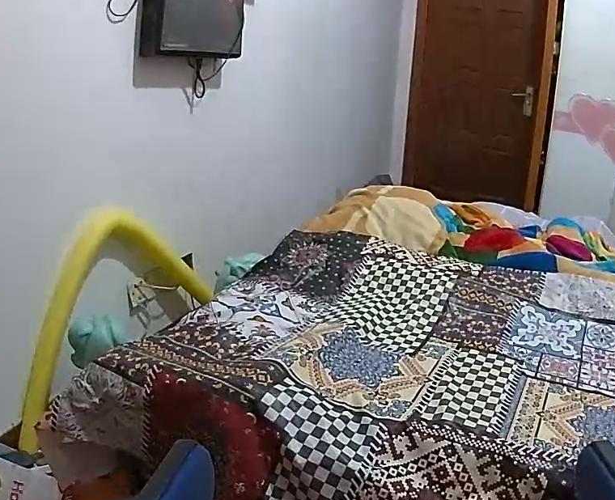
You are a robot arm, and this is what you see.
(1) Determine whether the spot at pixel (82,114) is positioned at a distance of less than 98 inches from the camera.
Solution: Yes.
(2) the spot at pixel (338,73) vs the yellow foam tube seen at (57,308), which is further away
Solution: I think the spot at pixel (338,73).
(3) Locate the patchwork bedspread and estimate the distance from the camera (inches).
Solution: (419,375), 26.8 inches
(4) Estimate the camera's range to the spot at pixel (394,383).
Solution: About 26.2 inches.
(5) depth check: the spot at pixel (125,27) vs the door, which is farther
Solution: The door.
